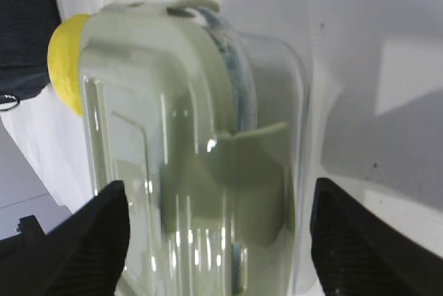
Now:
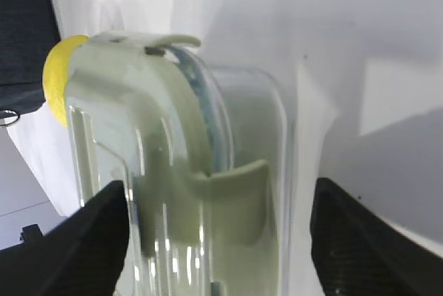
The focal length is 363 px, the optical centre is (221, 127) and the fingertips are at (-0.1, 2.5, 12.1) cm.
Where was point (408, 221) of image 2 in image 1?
[426, 199]
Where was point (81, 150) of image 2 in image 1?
[93, 123]
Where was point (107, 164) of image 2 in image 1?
[123, 134]
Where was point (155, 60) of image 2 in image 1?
[179, 20]
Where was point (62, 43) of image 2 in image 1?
[68, 21]
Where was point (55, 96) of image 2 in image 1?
[61, 75]
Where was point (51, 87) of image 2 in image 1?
[56, 65]
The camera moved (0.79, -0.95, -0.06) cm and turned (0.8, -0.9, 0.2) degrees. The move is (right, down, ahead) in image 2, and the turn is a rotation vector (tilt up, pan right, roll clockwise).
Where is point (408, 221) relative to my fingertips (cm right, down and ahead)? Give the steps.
Match in image 1: (426, 199)
Lens distortion: small
Without the rotation = (426, 199) rotated by (-0.8, 0.9, -0.2) degrees = (434, 204)
Shift in x = 434 - 408 = 26 px
Pixels from centre = 434 - 221 = 213 px
Depth = (focal length * move right - pixels from centre * move ahead) / shift = (363 * 0.79 - 213 * (-0.06)) / 26 = (286.77 - (-12.78)) / 26 = 299.55 / 26 = 11.5 cm
Right of the camera = (x - centre x) * depth / focal length = (408 - 221) * 11.5 / 363 = 5.9 cm
Down from the camera = (y - centre y) * depth / focal length = (221 - 127) * 11.5 / 363 = 3.0 cm
From the fingertips = (right, down, depth) - fingertips = (5.9, 3.0, 11.5) - (-0.1, 2.5, 12.1) = (6.0, 0.5, -0.6) cm
Would closing now pinch that exact spot? no
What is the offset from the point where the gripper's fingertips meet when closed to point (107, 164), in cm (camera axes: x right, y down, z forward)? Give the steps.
Match in image 1: (123, 134)
Lens distortion: small
Without the rotation = (123, 134) rotated by (-0.8, 0.9, -0.2) degrees = (129, 139)
Shift in y = 139 - 164 = -25 px
Pixels from centre = 139 - 127 = 12 px
Depth = (focal length * move down - pixels from centre * move ahead) / shift = (363 * (-0.95) - 12 * (-0.06)) / (-25) = (-344.85 - (-0.72)) / (-25) = -344.13 / (-25) = 13.8 cm
Right of the camera = (x - centre x) * depth / focal length = (107 - 221) * 13.8 / 363 = -4.3 cm
Down from the camera = (y - centre y) * depth / focal length = (164 - 127) * 13.8 / 363 = 1.4 cm
From the fingertips = (right, down, depth) - fingertips = (-4.3, 1.4, 13.8) - (-0.1, 2.5, 12.1) = (-4.2, -1.1, 1.7) cm
Would closing now pinch that exact spot? no
